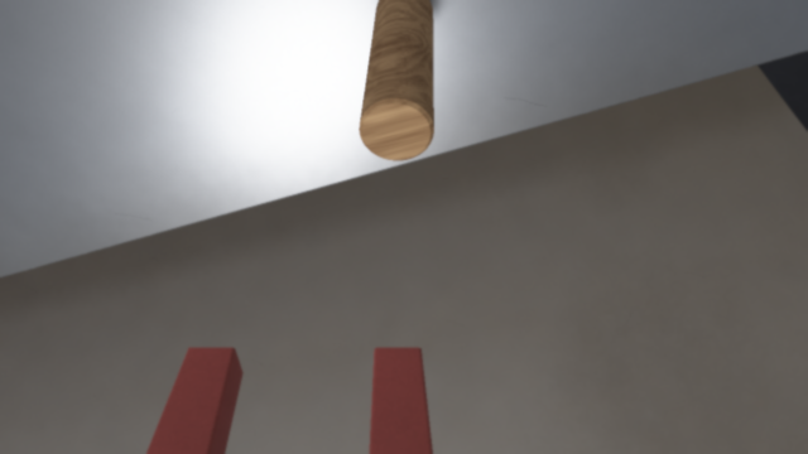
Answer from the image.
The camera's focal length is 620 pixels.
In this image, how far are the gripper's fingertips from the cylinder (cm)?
9.9
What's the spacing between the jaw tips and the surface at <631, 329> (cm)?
28.2
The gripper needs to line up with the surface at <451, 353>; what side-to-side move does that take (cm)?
right by 5.0
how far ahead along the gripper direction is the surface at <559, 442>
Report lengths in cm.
8.8
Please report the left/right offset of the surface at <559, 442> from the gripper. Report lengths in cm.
right by 10.3
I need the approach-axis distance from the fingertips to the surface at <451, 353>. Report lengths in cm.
15.9
